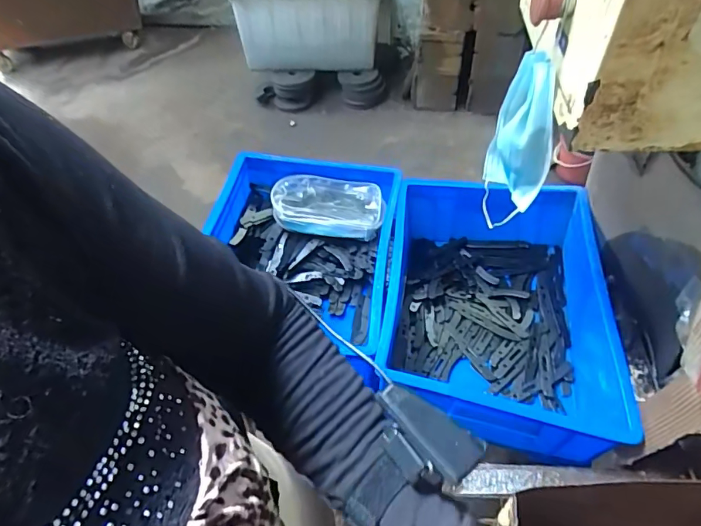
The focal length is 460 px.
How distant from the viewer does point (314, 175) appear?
32.82 inches

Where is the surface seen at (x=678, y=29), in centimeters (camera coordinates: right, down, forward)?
(23.1, -16.5, 32.7)

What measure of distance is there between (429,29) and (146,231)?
188.2cm

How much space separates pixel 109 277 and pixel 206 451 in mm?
93

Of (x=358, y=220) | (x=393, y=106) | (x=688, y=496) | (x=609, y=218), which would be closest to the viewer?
(x=688, y=496)

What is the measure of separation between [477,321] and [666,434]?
0.992ft

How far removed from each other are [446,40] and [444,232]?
1305 millimetres

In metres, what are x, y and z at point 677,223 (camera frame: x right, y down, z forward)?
(0.371, -0.045, 0.526)

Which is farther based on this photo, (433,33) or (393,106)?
(393,106)

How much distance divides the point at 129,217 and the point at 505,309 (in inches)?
25.26

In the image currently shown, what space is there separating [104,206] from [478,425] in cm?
49.1

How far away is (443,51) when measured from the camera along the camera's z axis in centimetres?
187.6

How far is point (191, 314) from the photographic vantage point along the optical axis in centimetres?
26.2

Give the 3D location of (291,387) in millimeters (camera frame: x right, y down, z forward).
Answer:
(-40, 85, 318)

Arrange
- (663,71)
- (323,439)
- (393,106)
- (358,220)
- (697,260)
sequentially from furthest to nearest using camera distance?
(393,106)
(358,220)
(697,260)
(663,71)
(323,439)

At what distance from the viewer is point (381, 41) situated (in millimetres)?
2371

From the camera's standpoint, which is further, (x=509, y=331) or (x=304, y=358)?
(x=509, y=331)

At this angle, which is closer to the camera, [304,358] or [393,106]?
[304,358]

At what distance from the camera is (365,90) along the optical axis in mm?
2097

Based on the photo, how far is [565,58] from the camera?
0.422 metres

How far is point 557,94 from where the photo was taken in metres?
0.443

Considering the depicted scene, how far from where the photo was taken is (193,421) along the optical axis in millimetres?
230

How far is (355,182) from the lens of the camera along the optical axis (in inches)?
32.78
